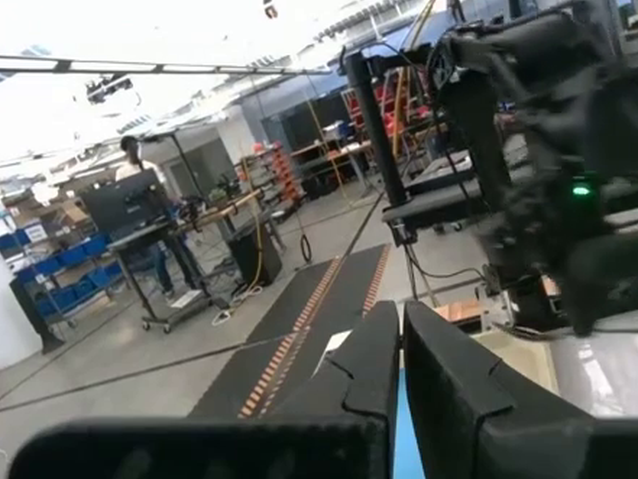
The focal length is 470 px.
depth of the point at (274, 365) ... 114.8 inches
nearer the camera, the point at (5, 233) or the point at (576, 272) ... the point at (576, 272)
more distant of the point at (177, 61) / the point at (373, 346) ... the point at (177, 61)
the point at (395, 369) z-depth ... 2.8 inches
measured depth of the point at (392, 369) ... 2.8 inches
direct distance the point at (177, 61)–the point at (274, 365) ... 150.2 inches
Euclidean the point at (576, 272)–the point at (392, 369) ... 13.8 inches
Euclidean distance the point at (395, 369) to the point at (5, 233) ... 232.3 inches
